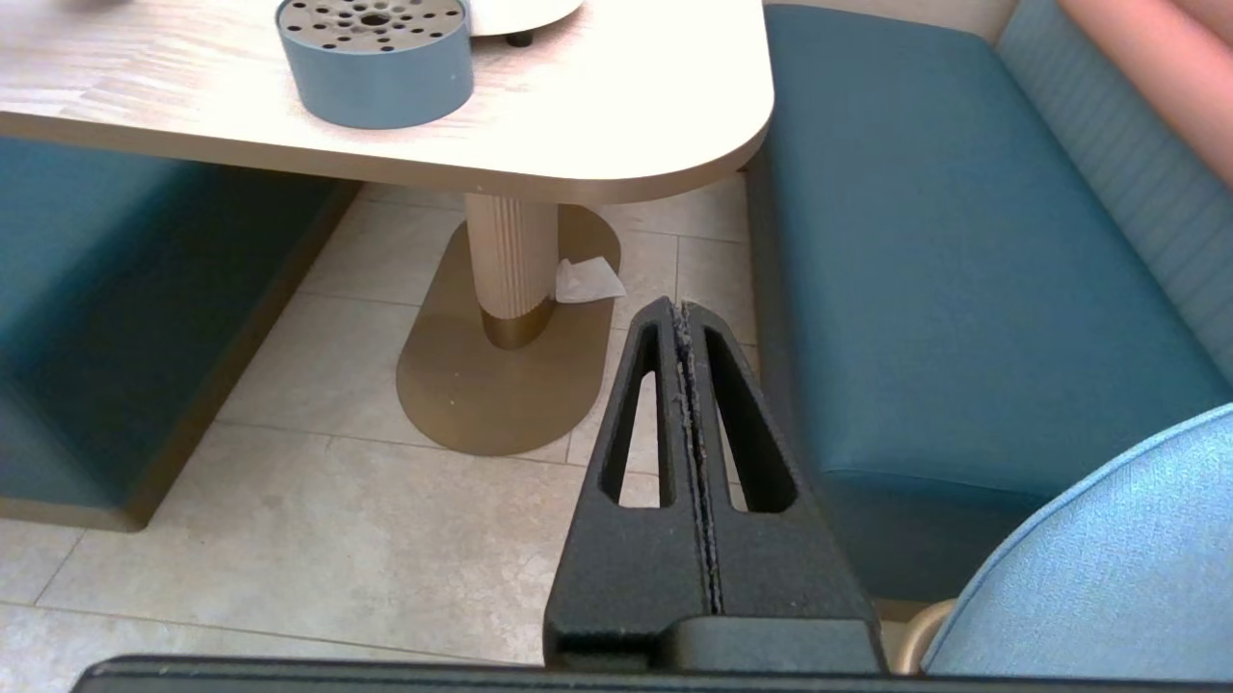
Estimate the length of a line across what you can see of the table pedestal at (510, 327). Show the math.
Actual span ≈ 38.0 cm
Endpoints: (419, 313), (607, 343)
Span in pixels = √((607 − 419)² + (343 − 313)²) = 190 px
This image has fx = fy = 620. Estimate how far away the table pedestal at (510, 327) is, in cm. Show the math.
Depth = focal length × actual span ÷ span in pixels = 620 × 38.0 ÷ 190 = 124.0 cm
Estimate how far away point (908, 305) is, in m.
0.743
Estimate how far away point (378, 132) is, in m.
0.404
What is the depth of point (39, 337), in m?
0.695
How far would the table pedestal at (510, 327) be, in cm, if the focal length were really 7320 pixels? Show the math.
Depth = focal length × actual span ÷ span in pixels = 7320 × 38.0 ÷ 190 = 1464.0 cm
